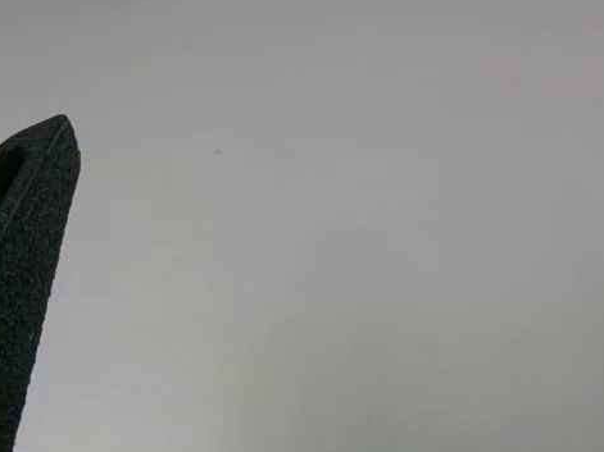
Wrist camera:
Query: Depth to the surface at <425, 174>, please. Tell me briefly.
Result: The distance between the lens and the surface at <425, 174> is 31.6 cm.
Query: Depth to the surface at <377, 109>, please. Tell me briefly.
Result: The distance between the lens and the surface at <377, 109> is 34.5 cm.
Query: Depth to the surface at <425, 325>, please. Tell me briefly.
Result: The distance between the lens and the surface at <425, 325> is 26.7 cm.
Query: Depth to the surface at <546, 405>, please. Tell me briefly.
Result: The distance between the lens and the surface at <546, 405> is 24.3 cm.
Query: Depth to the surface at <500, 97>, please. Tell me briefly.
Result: The distance between the lens and the surface at <500, 97> is 34.5 cm.
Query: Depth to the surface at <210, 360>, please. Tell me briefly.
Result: The distance between the lens and the surface at <210, 360> is 26.4 cm.
